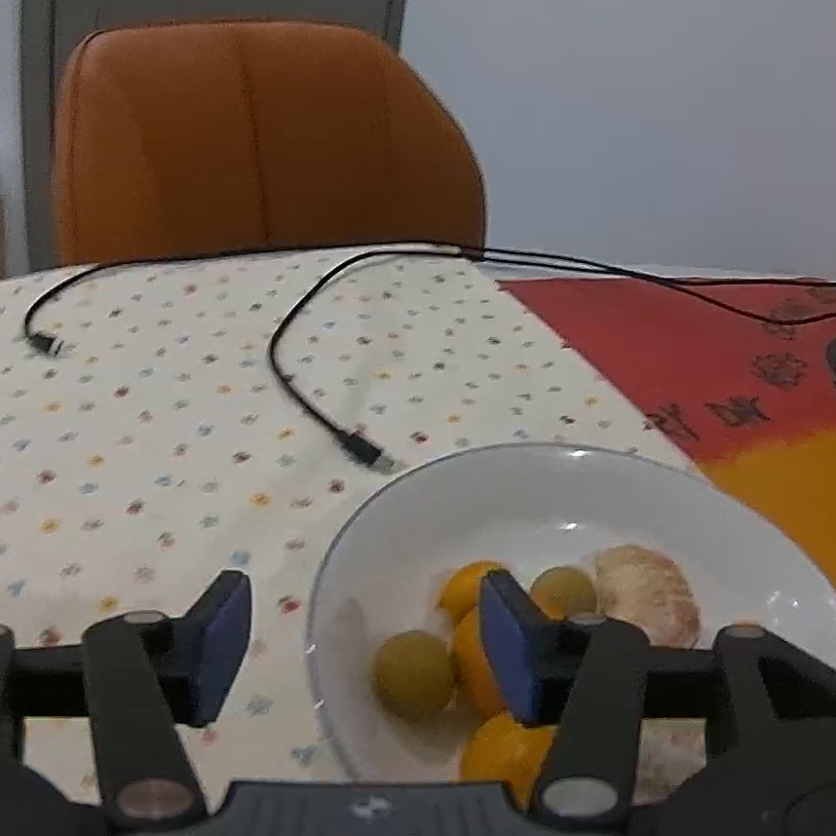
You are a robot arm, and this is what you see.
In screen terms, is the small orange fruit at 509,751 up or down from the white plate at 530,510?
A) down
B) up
A
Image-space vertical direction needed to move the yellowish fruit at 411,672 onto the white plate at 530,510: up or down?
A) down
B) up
B
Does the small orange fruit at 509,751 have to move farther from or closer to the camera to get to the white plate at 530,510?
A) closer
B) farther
B
